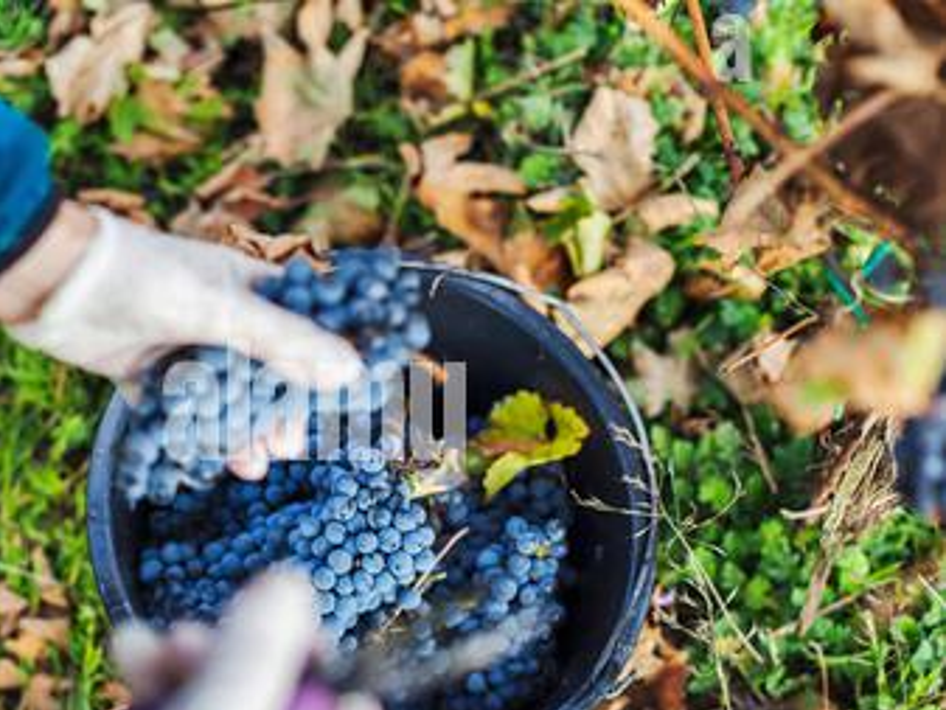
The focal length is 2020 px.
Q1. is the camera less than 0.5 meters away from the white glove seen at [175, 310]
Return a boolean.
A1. false

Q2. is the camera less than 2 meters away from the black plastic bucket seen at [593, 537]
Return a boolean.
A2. true

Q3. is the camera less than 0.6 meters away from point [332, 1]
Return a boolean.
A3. false

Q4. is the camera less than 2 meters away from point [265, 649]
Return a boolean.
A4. true

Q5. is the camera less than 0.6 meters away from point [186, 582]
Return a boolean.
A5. false

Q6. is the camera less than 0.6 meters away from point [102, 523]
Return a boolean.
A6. false

